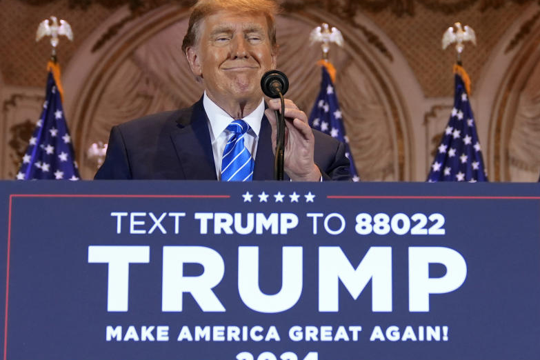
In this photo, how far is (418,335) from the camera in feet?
5.23

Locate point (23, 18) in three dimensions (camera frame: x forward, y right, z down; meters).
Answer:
(8.48, -2.32, -1.52)

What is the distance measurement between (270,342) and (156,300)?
0.71ft

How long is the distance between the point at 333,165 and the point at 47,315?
1054 millimetres

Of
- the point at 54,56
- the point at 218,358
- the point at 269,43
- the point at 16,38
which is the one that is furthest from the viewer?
the point at 16,38

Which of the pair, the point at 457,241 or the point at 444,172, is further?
the point at 444,172

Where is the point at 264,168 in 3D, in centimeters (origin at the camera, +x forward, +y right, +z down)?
(217, -1, -3)

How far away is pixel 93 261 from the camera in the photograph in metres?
1.62

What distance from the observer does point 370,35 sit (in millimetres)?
8757

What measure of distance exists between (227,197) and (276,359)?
0.99 ft

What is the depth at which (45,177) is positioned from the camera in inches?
246

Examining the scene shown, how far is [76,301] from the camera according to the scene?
5.26 feet

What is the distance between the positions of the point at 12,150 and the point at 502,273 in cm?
720

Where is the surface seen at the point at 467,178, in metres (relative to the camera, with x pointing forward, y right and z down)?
(6.45, 1.42, -0.01)

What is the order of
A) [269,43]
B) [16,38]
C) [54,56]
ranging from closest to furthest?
[269,43] → [54,56] → [16,38]

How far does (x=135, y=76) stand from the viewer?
28.6ft

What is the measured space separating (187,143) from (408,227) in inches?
30.3

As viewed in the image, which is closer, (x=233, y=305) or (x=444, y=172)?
(x=233, y=305)

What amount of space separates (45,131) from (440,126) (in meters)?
3.80

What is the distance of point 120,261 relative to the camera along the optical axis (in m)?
1.62

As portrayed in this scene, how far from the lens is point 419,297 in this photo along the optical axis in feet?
5.32

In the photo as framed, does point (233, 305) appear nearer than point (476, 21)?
Yes

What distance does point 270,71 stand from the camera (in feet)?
6.29
